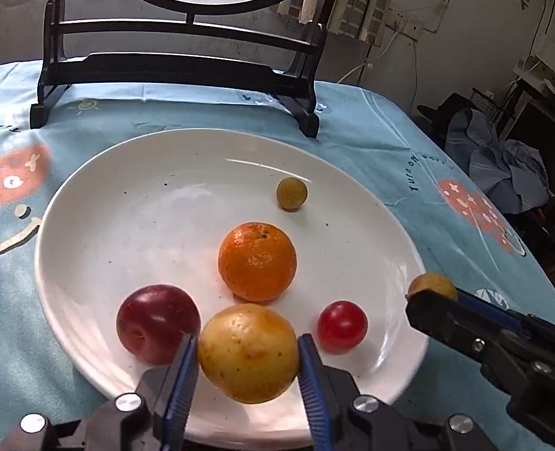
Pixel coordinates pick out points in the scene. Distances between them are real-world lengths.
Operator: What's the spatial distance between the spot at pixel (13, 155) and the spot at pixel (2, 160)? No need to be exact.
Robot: 12 millimetres
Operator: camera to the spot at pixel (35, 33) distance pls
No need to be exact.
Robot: 660 millimetres
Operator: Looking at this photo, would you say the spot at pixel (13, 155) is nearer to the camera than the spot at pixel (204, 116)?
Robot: yes
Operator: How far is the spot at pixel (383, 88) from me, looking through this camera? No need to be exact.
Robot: 1160 millimetres
